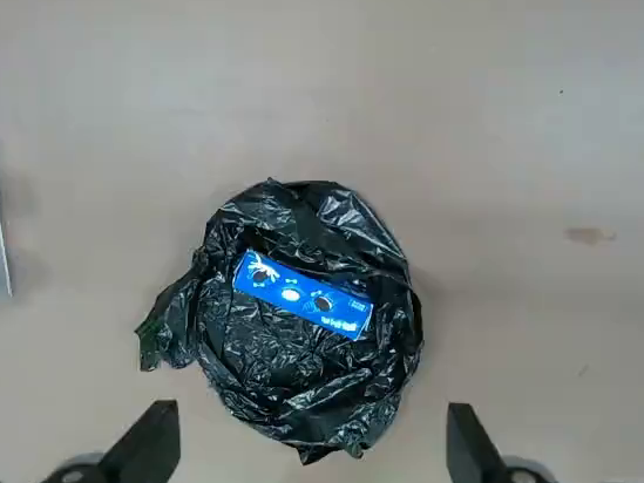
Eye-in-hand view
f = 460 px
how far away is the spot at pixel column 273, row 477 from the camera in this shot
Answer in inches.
Depth: 27.7 inches.
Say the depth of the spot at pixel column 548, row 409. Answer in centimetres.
65.9 centimetres from the camera.
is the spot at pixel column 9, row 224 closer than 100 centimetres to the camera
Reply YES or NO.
YES.
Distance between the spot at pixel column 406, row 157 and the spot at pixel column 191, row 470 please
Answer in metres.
Straight line: 0.580 metres.
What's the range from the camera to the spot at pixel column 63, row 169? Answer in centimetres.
Somewhere near 62.7 centimetres.
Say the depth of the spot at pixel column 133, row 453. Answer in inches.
Approximately 4.3 inches.
